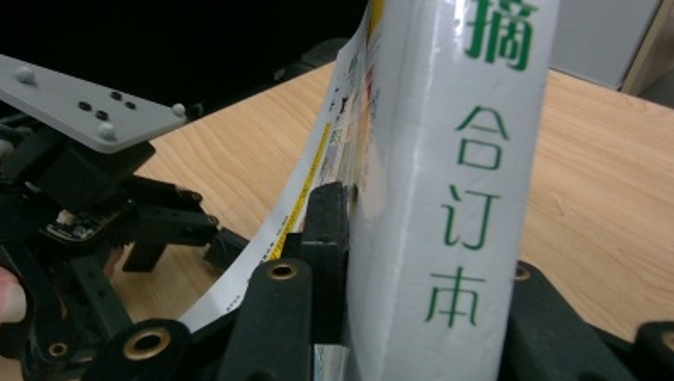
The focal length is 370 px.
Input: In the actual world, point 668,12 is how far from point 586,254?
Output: Somewhere around 1304 millimeters.
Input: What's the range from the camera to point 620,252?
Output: About 230 millimeters from the camera.
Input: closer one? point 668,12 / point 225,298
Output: I'd say point 225,298.
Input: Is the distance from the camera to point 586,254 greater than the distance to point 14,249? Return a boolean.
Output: true
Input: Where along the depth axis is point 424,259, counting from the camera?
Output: About 52 millimeters from the camera.
